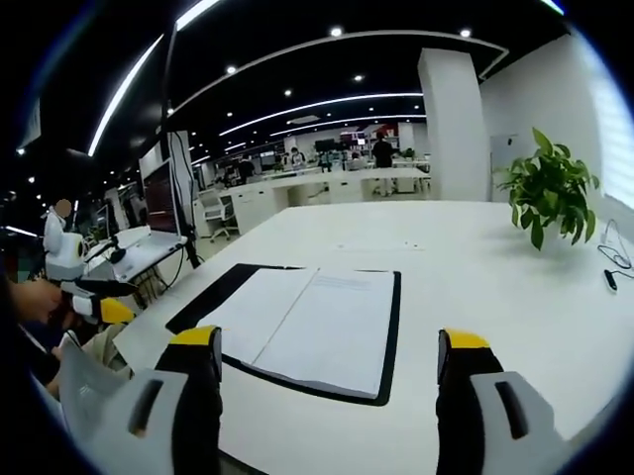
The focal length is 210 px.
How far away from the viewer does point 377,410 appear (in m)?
0.188

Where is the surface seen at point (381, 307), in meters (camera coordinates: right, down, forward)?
(0.102, 0.116, 0.354)

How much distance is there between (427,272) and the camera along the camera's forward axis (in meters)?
0.442

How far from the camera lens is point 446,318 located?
0.998 feet

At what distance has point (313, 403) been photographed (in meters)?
0.210

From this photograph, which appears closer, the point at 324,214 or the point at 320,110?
the point at 324,214

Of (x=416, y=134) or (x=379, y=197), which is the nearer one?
(x=379, y=197)

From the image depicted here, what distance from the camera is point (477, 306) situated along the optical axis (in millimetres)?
304

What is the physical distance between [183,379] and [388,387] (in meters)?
0.241

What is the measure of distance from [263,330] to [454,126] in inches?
114.36

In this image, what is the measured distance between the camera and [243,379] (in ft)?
0.816

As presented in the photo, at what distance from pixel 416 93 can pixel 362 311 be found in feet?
17.985

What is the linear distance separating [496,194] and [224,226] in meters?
4.589

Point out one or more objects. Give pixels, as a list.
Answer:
- potted plant (545, 192)

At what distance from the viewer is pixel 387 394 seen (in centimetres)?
20.6

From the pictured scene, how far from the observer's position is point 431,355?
9.63 inches

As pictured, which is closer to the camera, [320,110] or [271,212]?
[271,212]

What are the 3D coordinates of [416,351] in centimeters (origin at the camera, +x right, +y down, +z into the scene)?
(13.5, 16.2, 25.9)
